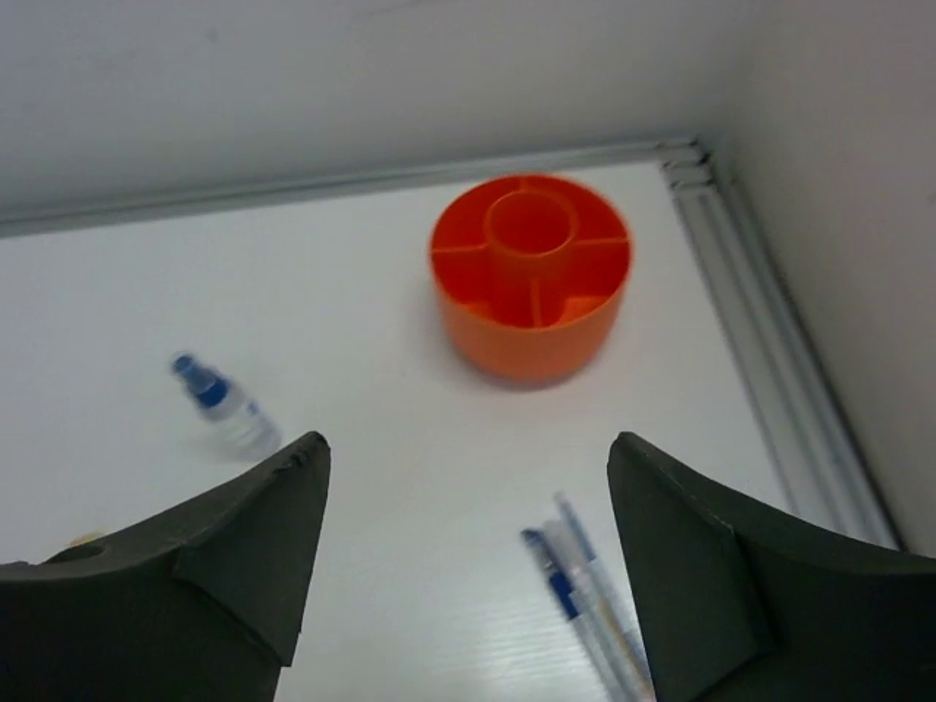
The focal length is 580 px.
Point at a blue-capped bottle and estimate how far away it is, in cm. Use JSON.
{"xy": [252, 438], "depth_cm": 41.5}
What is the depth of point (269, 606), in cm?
10.6
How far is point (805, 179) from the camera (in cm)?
49.8
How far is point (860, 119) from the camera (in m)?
0.422
